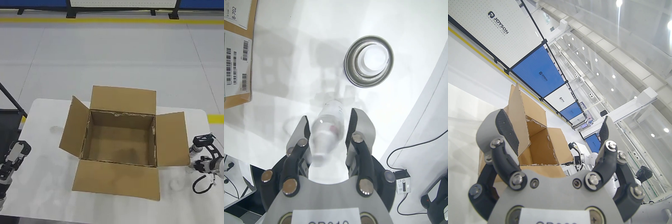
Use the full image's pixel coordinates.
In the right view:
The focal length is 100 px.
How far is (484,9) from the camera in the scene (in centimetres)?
139.1

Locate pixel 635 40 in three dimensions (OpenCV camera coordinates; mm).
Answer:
(3237, -3043, 4165)

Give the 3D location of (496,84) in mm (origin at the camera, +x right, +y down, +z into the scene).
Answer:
(-1146, -495, 1760)

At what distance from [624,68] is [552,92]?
444.5 centimetres

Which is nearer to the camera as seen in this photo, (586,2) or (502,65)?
(502,65)

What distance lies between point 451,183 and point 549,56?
276.5cm

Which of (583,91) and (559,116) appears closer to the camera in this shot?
(559,116)

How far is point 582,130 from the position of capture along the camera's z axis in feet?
21.523

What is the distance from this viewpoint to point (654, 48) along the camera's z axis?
3.604 metres

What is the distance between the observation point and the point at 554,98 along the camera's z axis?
383.7 cm

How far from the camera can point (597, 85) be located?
725.4 centimetres

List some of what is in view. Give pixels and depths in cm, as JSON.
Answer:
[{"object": "box", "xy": [542, 144], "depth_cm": 56.6}]

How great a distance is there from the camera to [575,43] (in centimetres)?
751.0

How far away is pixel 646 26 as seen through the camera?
3346mm

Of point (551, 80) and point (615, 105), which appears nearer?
point (551, 80)

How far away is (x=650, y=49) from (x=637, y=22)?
115.8 centimetres

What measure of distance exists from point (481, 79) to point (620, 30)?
5.979 meters

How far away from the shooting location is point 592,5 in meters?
5.030
